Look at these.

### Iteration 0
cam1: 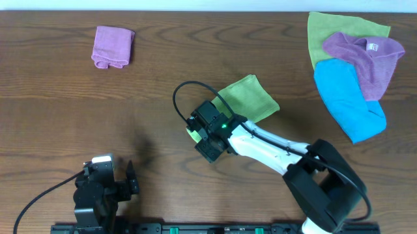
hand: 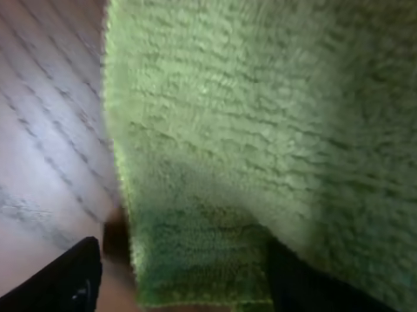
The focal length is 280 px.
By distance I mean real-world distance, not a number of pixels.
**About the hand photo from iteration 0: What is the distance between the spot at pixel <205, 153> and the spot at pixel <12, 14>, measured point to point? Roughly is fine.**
Around 3 inches.


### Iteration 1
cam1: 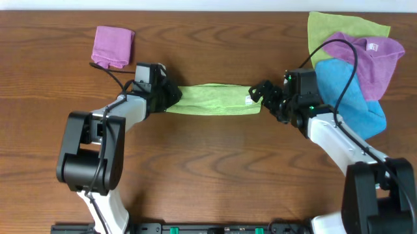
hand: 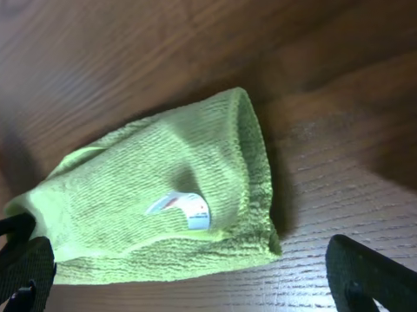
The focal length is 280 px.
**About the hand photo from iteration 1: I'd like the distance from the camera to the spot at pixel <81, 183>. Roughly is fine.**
Around 8 inches.

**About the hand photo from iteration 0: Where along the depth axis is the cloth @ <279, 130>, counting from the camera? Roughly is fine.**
Around 3 inches.

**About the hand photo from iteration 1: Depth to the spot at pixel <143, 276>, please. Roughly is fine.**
Around 7 inches.

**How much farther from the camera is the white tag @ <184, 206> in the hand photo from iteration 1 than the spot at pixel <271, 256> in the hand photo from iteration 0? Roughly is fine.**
2 inches.

